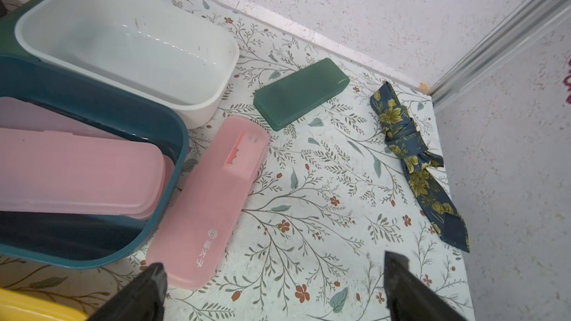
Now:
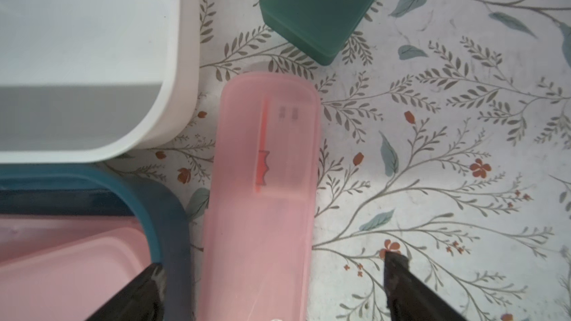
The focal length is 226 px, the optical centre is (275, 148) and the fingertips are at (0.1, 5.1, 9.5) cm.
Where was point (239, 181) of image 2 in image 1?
[218, 159]
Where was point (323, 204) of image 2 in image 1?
[256, 190]
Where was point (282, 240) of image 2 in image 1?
[229, 197]
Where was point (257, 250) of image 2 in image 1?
[213, 198]
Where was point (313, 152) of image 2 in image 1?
[258, 159]
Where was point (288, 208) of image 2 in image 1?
[237, 182]
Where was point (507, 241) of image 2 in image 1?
[342, 241]
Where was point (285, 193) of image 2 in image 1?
[239, 172]
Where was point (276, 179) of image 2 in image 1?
[237, 164]
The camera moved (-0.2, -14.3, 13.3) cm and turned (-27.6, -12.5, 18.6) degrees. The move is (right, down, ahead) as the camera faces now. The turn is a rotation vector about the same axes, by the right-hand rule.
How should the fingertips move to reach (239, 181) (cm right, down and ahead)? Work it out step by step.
Same point in image 1: (218, 159)
Lens distortion: small
With the camera's turn undone = (218, 159) rotated by (27.6, 12.5, -18.6) degrees = (254, 58)
Parallax in y = 58 - 181 = -123 px
Pixels from centre = 58 - 148 = -90 px
Depth = (focal length × move down - pixels from centre × move ahead) / parallax = (226 × (-14.3) - (-90) × 13.3) / (-123) = (-3231.8 - (-1197)) / (-123) = -2034.8 / (-123) = 16.5 cm
Right of the camera = (x - centre x) × depth / focal length = (239 - 275) × 16.5 / 226 = -2.6 cm
Down from the camera = (y - centre y) × depth / focal length = (181 - 148) × 16.5 / 226 = 2.4 cm
From the fingertips = (right, down, depth) - fingertips = (-2.6, 2.4, 16.5) - (0.1, 5.1, 9.5) = (-2.7, -2.7, 7.0) cm
Would the fingertips close on that exact spot? no
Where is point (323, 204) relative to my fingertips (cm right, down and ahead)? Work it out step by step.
Same point in image 1: (256, 190)
Lens distortion: small
With the camera's turn undone = (256, 190) rotated by (27.6, 12.5, -18.6) degrees = (302, 76)
Parallax in y = 76 - 204 = -128 px
Pixels from centre = 76 - 148 = -72 px
Depth = (focal length × move down - pixels from centre × move ahead) / parallax = (226 × (-14.3) - (-72) × 13.3) / (-128) = (-3231.8 - (-957.6)) / (-128) = -2274.2 / (-128) = 17.8 cm
Right of the camera ≈ 3.8 cm
Down from the camera ≈ 4.1 cm
From the fingertips = (right, down, depth) - fingertips = (3.8, 4.1, 17.8) - (0.1, 5.1, 9.5) = (3.7, -1.0, 8.3) cm
Would the fingertips close on that exact spot? no
